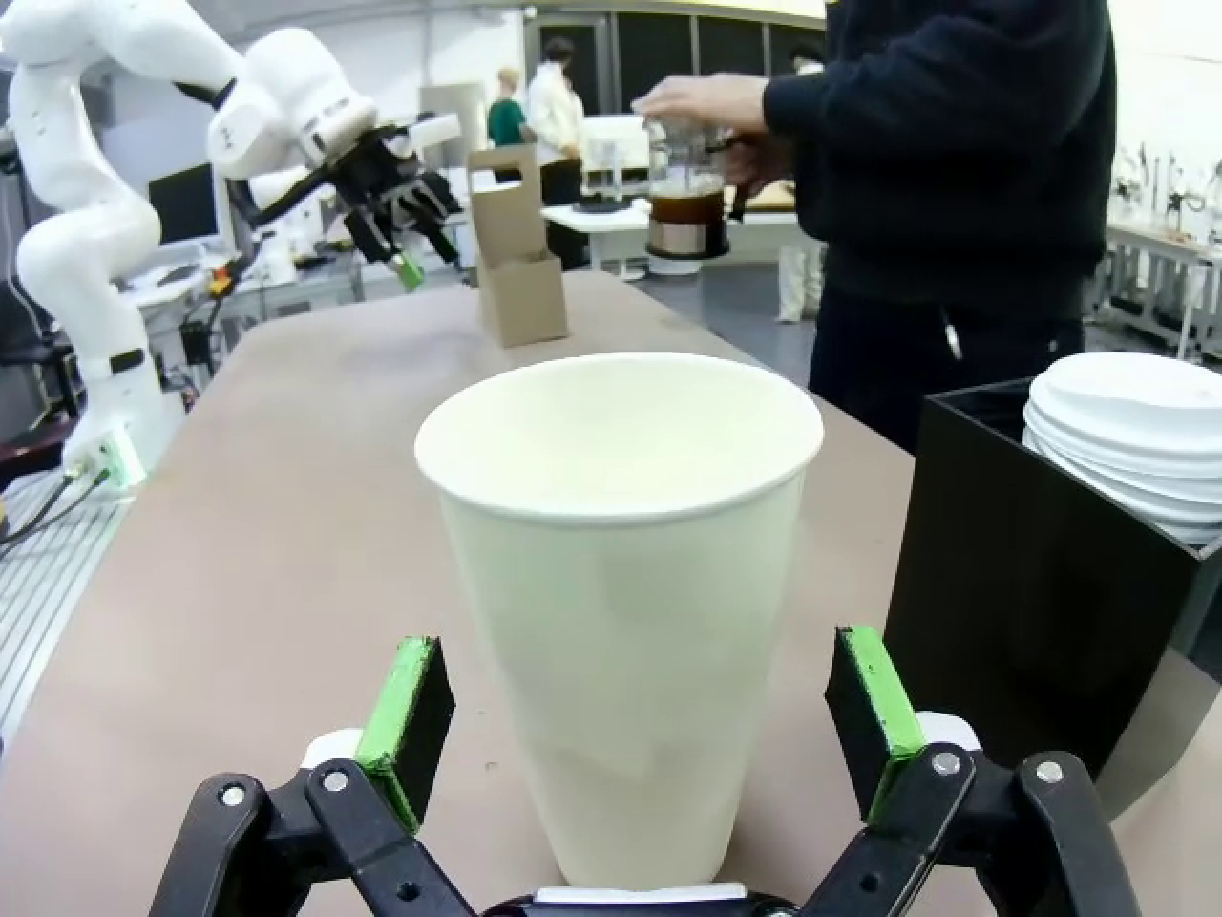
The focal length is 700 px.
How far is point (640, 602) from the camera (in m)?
0.125
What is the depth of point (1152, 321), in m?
3.794
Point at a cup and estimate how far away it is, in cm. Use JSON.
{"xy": [621, 593], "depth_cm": 12.3}
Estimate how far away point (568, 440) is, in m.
0.190
